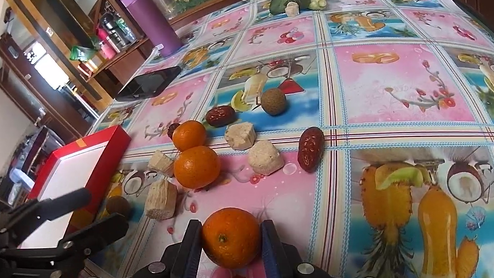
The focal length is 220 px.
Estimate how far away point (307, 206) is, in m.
0.126
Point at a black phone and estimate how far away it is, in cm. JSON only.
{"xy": [149, 85], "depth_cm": 36.5}
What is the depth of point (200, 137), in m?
0.188
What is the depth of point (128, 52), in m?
1.299
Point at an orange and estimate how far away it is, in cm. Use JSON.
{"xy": [231, 231], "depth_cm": 10.5}
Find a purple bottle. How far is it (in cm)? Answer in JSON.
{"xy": [137, 0], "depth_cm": 36.6}
